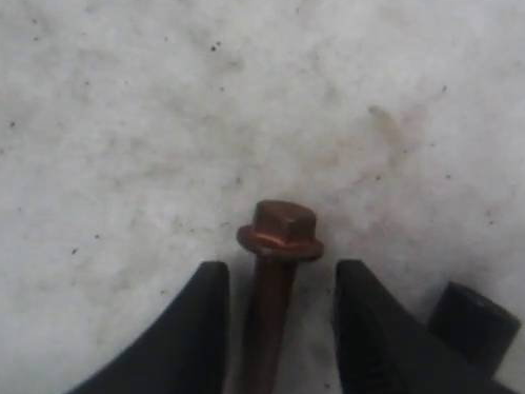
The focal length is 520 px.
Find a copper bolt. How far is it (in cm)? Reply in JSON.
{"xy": [269, 316], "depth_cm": 11.8}
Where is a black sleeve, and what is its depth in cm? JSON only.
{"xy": [473, 323], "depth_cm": 11.5}
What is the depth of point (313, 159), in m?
0.13
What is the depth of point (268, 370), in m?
0.12
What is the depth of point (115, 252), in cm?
12.7
